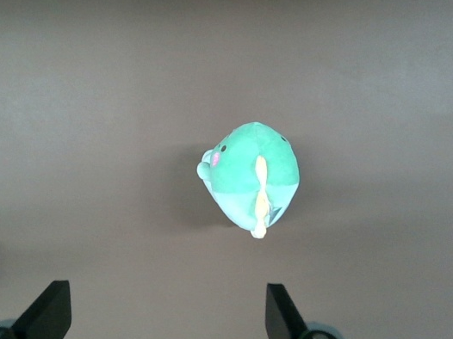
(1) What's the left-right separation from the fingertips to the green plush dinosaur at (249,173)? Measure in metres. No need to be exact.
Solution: Right 0.07 m.
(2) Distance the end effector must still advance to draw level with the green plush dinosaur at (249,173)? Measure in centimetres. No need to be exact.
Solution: 20 cm.
